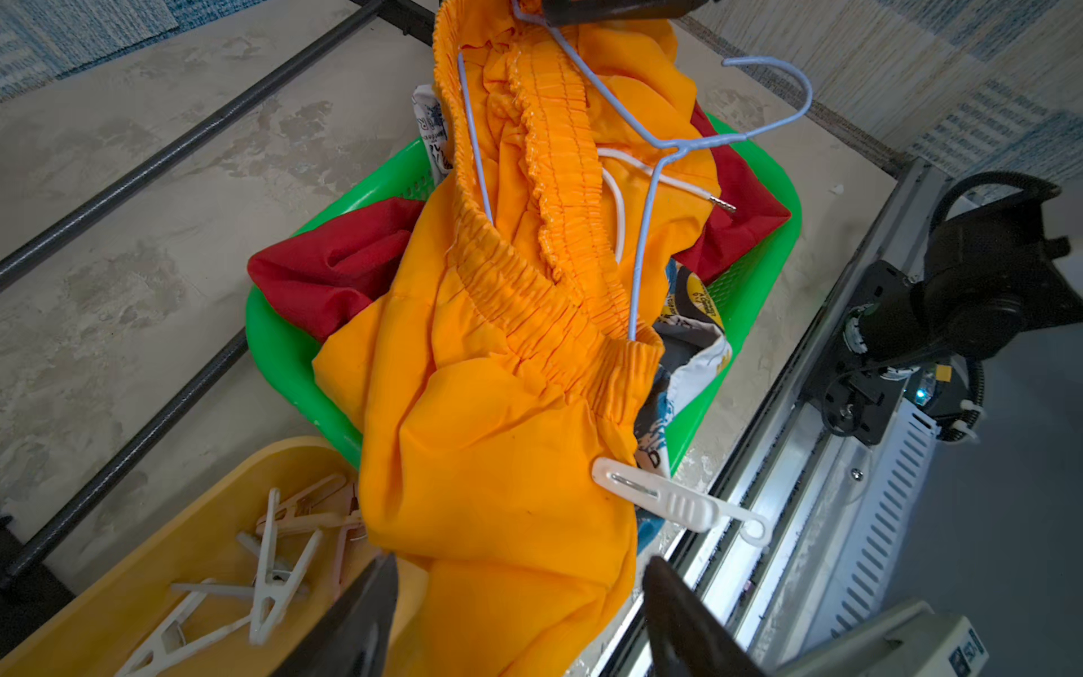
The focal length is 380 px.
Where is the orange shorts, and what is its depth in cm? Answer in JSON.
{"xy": [497, 410], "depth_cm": 17.7}
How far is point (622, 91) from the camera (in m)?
0.22
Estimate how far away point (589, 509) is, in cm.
17.2
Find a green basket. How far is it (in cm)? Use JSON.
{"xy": [280, 351], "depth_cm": 20.9}
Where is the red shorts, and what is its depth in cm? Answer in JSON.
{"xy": [328, 269], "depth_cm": 21.2}
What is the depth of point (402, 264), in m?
0.21
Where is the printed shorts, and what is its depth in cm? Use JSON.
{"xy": [692, 362], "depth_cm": 20.5}
